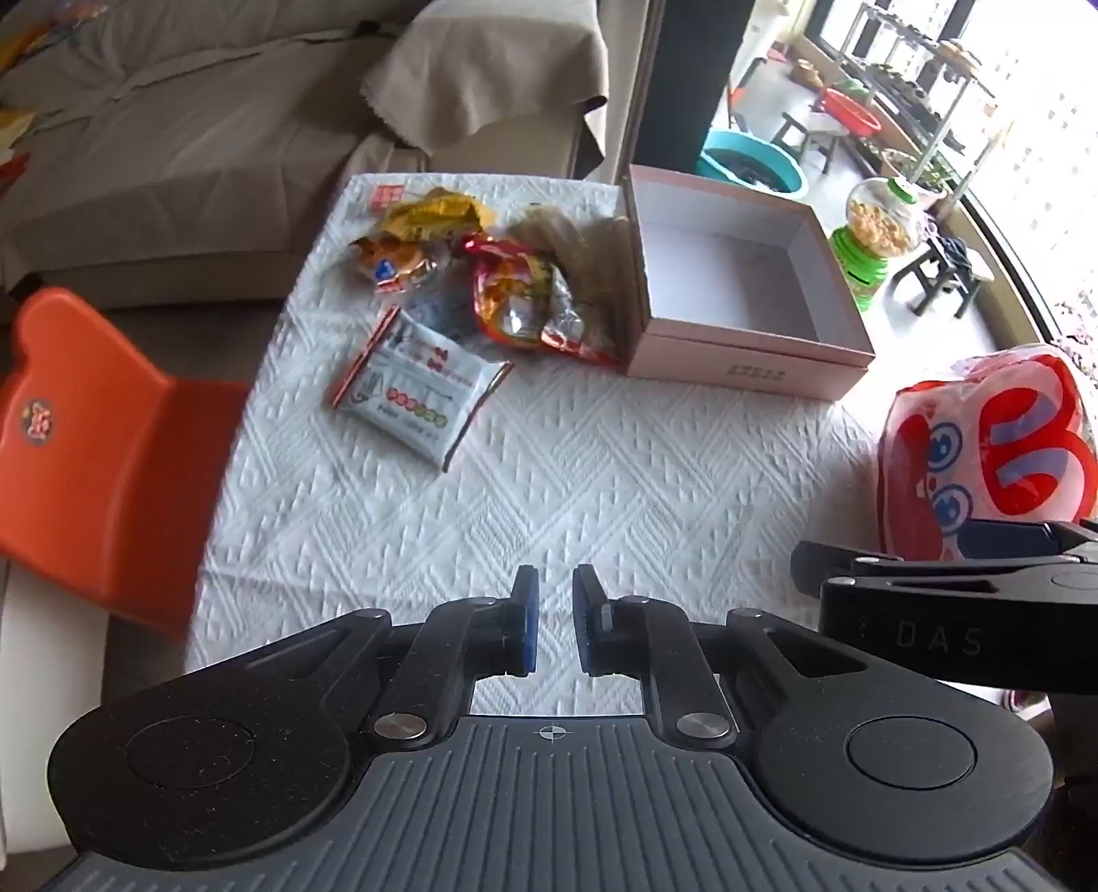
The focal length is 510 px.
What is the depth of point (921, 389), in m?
0.336
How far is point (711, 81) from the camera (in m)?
0.977
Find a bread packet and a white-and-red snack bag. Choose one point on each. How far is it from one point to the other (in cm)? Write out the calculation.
Bread packet: at (417, 385), depth ≈ 34.2 cm
White-and-red snack bag: at (985, 466), depth ≈ 24.8 cm
Gap in the image plane ≈ 38.3 cm
Depth gap = 34.2 - 24.8 = 9.4 cm
Distance = sqrt(gap in the image plane^2 + depth gap^2) = sqrt(38.3^2 + 9.4^2) = 39.4 cm
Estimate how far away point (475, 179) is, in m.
0.484
